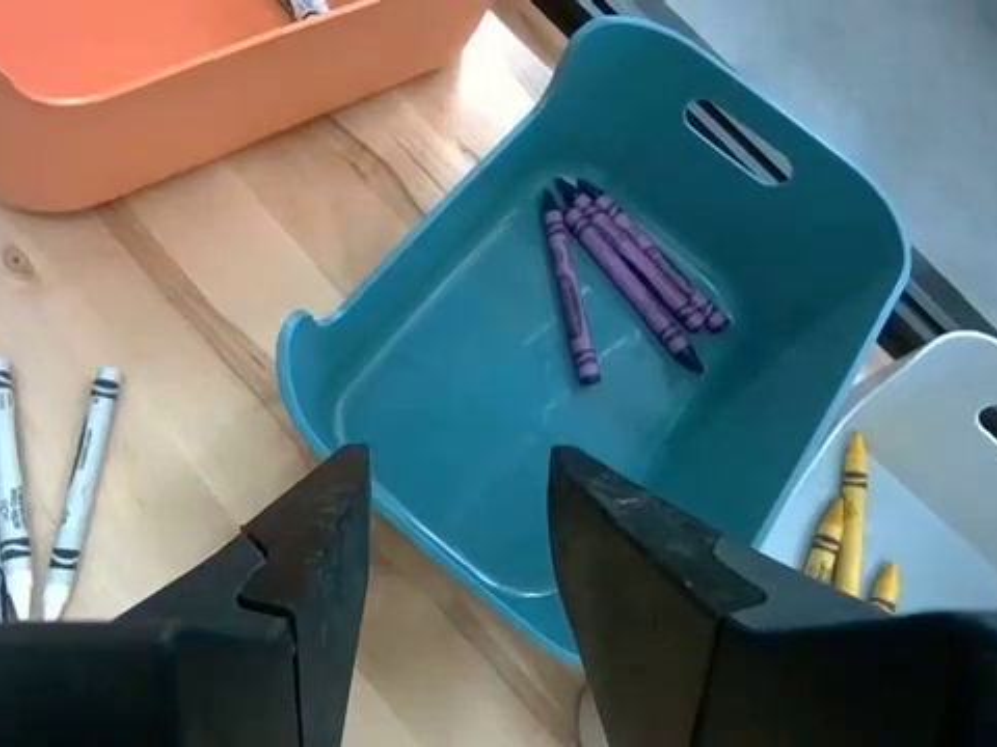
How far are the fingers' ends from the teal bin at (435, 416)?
15.7 cm
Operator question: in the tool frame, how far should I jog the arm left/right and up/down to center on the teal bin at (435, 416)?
0.1 cm to the left and 5.4 cm down
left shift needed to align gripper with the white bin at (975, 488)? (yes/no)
no
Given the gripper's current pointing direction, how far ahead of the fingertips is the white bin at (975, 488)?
13.6 cm
